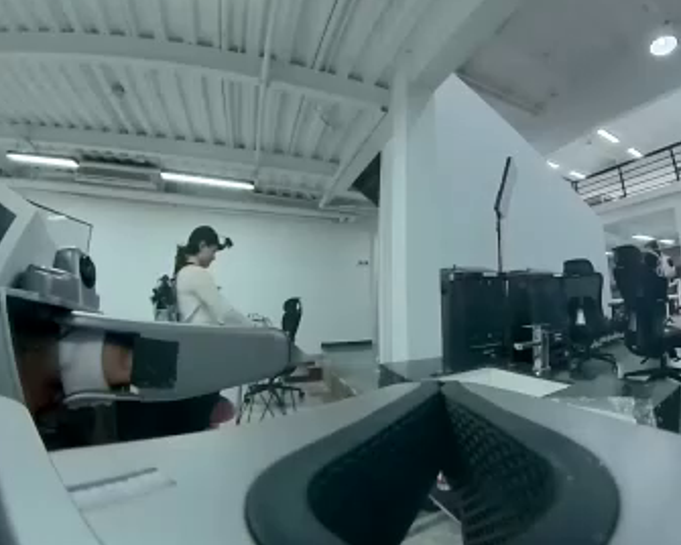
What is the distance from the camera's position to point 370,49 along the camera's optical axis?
1887 mm

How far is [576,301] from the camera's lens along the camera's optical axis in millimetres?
2348

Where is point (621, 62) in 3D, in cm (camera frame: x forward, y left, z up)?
(337.0, -507.7, 405.5)

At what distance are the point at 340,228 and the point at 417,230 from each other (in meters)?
3.530

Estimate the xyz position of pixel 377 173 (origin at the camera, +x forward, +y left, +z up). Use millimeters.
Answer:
(3346, -378, 1104)

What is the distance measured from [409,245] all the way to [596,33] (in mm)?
5672

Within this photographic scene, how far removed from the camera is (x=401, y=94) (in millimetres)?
1944

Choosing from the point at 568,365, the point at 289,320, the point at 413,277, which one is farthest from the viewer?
the point at 289,320

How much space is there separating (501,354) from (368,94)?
228.4cm

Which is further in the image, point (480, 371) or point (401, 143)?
point (401, 143)

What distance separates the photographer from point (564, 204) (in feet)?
10.855

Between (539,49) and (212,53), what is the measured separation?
5582 millimetres

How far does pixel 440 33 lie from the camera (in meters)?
1.458

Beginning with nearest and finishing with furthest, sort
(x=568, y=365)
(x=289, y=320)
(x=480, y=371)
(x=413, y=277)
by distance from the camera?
(x=480, y=371)
(x=413, y=277)
(x=568, y=365)
(x=289, y=320)

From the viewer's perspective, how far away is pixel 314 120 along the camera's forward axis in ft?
9.635

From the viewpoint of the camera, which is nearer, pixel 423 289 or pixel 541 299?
pixel 423 289

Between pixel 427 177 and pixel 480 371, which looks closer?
pixel 480 371

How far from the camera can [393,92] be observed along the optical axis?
2.077 m

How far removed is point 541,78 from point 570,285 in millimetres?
5156

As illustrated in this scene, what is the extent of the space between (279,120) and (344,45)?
128.5 centimetres

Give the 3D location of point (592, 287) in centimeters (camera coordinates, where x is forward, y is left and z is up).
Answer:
(223.4, -230.5, -21.0)

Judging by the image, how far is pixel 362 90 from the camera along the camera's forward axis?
2.241m

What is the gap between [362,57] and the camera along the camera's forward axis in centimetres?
198.7
